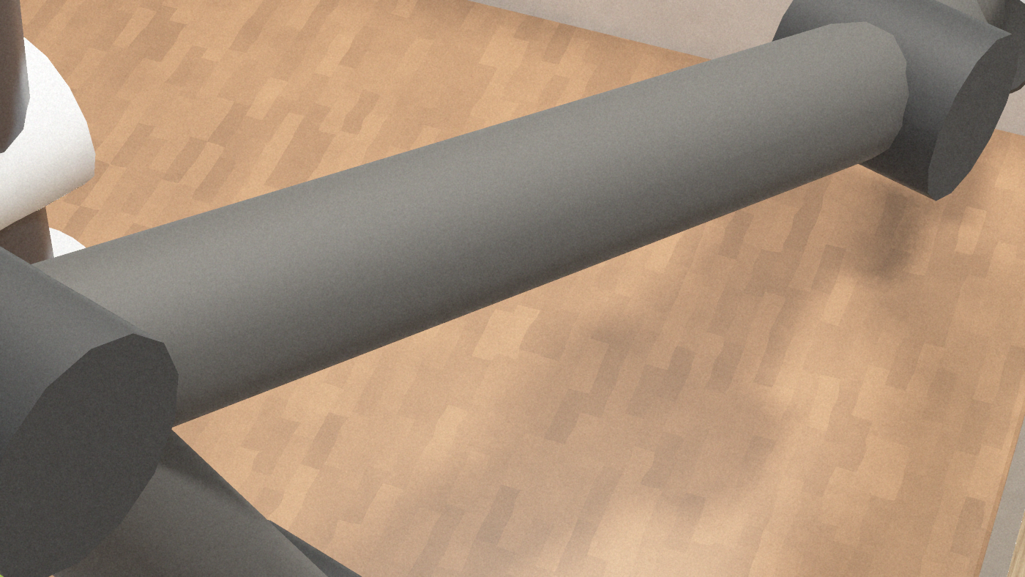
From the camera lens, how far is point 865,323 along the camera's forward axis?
1189 mm

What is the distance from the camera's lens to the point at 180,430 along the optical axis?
1135mm

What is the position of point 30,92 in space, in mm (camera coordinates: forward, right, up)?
(1062, -209, 85)

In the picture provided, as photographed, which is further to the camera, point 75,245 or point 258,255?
point 75,245

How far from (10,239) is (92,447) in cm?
48.5

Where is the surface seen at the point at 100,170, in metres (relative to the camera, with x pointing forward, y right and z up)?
(1.255, -0.211, 0.060)

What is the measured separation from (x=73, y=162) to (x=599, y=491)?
0.911 ft

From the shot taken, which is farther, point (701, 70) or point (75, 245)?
point (75, 245)

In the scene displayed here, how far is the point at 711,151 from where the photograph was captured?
0.838 meters

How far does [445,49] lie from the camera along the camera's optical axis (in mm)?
1324

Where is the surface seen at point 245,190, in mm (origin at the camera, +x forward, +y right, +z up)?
(1246, -135, 50)

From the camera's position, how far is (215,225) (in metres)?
0.688

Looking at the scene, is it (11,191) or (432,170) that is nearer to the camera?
(432,170)

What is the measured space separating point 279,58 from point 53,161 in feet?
0.877

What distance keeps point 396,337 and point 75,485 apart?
5.59 inches

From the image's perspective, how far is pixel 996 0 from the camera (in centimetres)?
105.7

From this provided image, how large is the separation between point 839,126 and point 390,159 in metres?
0.213

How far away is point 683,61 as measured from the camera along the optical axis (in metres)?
1.320

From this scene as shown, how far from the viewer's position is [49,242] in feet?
3.686

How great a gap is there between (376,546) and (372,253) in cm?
39.8

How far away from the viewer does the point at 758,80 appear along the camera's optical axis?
0.872m

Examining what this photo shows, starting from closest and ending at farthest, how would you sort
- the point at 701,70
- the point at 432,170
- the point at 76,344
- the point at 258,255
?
the point at 76,344 → the point at 258,255 → the point at 432,170 → the point at 701,70

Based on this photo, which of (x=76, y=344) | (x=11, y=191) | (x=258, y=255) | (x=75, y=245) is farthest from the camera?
(x=75, y=245)
